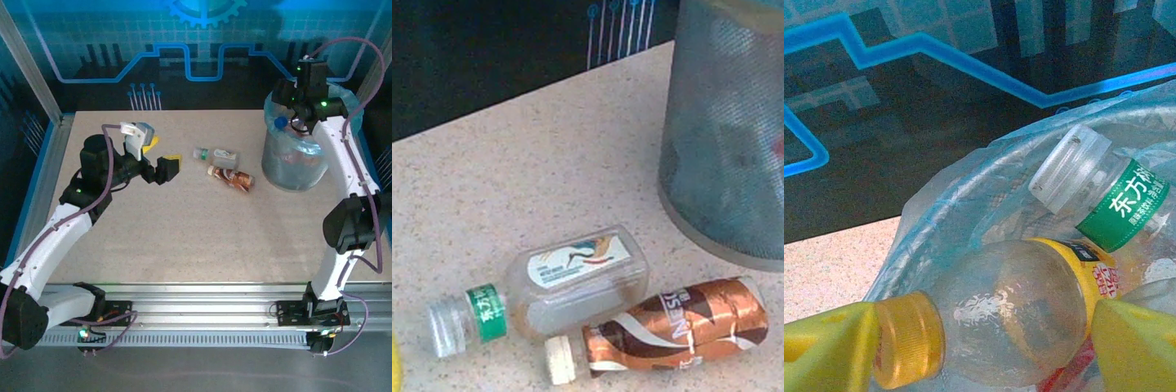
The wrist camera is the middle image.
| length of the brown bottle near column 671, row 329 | 15.9cm |
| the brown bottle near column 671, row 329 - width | 4.9cm |
